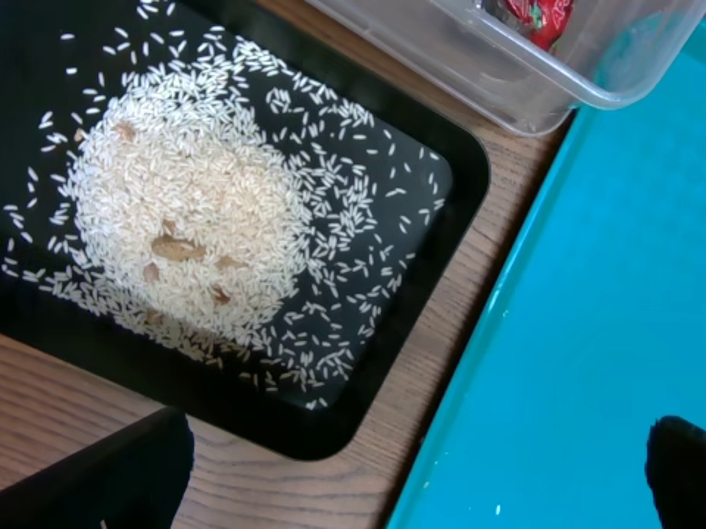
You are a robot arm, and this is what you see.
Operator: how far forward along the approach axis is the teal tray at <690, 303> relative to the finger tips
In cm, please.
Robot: 19.0
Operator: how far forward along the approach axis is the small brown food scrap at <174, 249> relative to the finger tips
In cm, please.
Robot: 15.9
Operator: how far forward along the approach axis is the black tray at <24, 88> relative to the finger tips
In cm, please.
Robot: 17.9
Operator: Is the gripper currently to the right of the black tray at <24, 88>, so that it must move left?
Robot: Yes.
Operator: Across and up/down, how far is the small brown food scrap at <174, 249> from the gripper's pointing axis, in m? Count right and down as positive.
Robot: -0.131, 0.031
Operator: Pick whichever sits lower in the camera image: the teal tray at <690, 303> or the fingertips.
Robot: The fingertips.
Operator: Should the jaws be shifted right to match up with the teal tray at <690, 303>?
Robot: Yes.
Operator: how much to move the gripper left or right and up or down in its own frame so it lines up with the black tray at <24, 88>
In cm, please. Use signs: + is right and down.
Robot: -19.8, -4.8
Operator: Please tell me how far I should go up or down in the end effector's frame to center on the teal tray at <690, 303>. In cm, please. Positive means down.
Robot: 8.2
